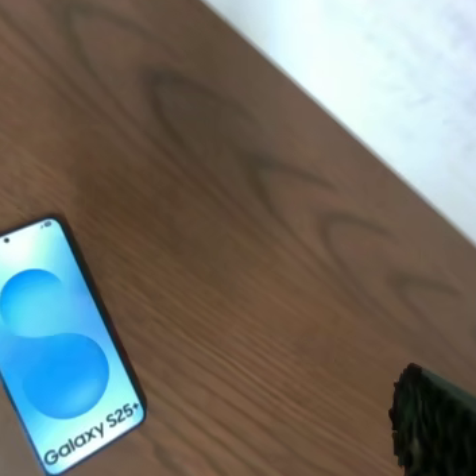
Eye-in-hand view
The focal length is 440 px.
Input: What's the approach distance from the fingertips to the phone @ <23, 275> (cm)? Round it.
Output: around 17 cm
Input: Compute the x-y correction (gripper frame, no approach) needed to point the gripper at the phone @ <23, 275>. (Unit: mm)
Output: 107 mm left, 79 mm down
